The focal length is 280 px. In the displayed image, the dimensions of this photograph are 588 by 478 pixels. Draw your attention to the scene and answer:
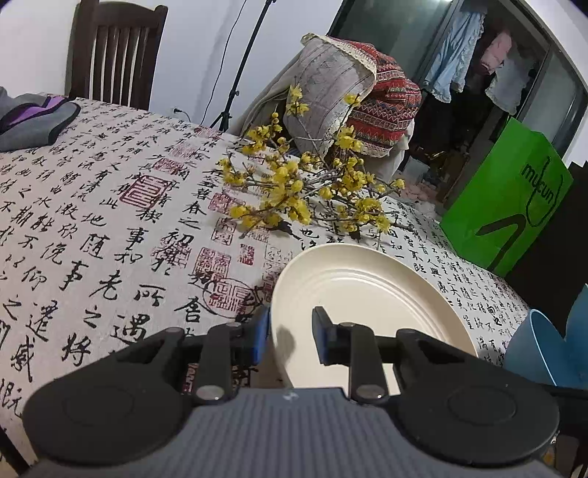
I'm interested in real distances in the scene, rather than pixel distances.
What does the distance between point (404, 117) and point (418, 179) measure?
2853 mm

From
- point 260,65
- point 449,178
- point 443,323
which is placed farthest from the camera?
point 449,178

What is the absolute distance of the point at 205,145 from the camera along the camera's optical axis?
0.366 meters

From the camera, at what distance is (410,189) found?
3.092 metres

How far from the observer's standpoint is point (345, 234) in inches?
12.65

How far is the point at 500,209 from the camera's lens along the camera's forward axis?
0.367m

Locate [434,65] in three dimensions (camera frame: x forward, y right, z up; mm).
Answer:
(1796, 1267, 1586)

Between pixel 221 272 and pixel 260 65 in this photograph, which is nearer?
pixel 221 272

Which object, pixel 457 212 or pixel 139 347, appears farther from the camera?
pixel 457 212

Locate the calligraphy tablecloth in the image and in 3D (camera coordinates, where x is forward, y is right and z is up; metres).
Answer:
[110,221], at (0.197, -0.153, 0.020)

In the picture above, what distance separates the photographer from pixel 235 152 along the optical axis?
382 millimetres

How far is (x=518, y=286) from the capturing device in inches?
17.41

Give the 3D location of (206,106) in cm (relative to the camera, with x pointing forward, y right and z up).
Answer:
(138.3, -48.7, 79.5)

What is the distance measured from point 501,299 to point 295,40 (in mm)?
1573

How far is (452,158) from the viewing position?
3176 millimetres

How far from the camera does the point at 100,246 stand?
17.5 cm

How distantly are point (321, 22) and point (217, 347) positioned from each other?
5.815ft

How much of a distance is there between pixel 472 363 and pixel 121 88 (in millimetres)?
957
